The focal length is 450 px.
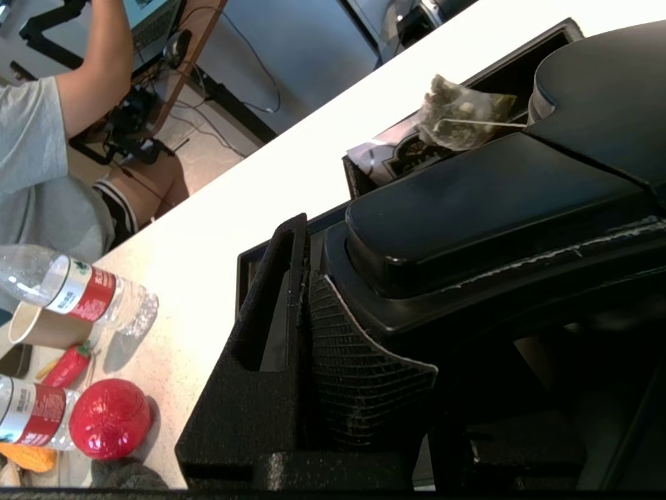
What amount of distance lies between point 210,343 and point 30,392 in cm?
19.8

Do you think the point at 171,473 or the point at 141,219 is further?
the point at 141,219

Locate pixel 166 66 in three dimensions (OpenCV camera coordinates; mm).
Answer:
(-411, -451, 1096)

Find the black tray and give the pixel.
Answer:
[540,48]

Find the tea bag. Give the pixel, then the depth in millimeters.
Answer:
[463,114], 269 millimeters

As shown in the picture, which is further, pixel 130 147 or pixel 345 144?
pixel 130 147

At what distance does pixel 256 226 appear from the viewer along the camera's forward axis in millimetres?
523

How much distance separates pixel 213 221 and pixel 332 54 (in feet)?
4.489

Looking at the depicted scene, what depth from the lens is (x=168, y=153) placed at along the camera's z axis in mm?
1194

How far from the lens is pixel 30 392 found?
0.467 meters

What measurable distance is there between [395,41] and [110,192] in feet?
3.193

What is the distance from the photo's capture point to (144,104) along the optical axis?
3.448ft

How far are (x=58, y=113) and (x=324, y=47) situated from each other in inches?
45.17

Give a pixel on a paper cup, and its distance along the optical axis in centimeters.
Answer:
(41,329), 56.6 centimeters

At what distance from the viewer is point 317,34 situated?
1667 millimetres

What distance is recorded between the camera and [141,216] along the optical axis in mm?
1239

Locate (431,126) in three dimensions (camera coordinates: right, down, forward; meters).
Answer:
(0.060, -0.075, 0.276)

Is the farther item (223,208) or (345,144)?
(223,208)

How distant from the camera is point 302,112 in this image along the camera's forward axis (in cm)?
193.7

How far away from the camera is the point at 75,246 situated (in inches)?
39.29
